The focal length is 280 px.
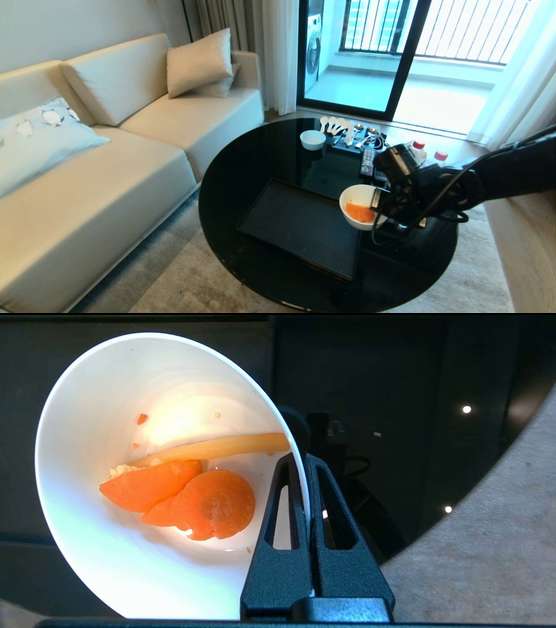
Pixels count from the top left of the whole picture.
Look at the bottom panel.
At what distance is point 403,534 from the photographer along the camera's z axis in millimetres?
279

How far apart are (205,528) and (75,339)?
0.926ft

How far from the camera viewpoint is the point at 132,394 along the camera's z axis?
0.134 meters

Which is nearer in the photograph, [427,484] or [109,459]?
[109,459]

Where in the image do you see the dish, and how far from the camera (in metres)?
[109, 445], 0.143 metres

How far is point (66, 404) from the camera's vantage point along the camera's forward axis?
0.118m

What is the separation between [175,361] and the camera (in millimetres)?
122

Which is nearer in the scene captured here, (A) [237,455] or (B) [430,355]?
(A) [237,455]

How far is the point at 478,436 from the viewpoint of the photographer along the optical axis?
0.254m

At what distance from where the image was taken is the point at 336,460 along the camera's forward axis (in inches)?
10.93

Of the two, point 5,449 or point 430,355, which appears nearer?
point 430,355

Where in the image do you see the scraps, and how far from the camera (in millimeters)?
[186,493], 140 millimeters

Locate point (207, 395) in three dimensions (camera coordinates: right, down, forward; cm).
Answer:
(-3.7, -3.9, 14.4)

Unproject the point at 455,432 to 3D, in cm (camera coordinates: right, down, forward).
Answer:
(16.1, -3.6, 25.6)

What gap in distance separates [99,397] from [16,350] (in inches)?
11.06

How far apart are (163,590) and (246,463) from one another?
0.077m

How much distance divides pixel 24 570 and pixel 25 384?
0.226 m

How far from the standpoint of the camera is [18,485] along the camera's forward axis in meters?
0.326

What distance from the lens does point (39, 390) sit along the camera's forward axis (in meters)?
0.302
